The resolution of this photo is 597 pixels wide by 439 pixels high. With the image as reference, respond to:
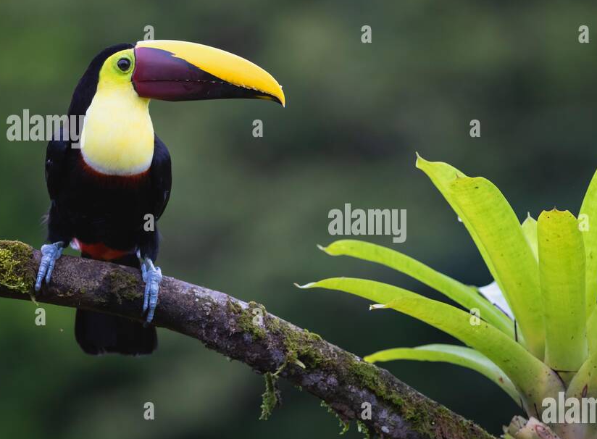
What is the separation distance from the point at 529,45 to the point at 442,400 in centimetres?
294

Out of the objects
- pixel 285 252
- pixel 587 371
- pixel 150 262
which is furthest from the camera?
pixel 285 252

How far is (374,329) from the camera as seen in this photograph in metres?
6.69

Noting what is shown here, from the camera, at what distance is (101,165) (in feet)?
10.8

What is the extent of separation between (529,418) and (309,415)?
441 centimetres

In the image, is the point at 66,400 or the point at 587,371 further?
the point at 66,400

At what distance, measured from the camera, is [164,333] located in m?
6.82

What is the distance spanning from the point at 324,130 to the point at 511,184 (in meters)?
1.54

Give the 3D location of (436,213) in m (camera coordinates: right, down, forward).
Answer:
(1.01, -0.05, 7.09)

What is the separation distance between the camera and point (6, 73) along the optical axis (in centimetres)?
792

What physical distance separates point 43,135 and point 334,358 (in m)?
2.83

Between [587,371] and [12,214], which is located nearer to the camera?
[587,371]

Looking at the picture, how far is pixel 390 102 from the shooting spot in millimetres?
7603

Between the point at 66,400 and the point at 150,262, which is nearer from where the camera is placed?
the point at 150,262

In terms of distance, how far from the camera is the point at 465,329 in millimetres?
2474

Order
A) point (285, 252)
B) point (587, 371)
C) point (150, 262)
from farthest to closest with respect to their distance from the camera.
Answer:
point (285, 252) → point (150, 262) → point (587, 371)

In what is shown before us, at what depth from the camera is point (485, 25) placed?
308 inches

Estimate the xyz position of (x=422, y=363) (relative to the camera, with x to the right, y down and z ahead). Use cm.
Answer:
(86, 100, 666)

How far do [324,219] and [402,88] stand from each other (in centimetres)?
136

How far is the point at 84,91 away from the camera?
335 cm

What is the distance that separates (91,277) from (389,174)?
4962 millimetres

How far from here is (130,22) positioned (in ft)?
26.8

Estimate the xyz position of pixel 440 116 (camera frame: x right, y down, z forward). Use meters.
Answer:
(1.10, -0.80, 7.52)
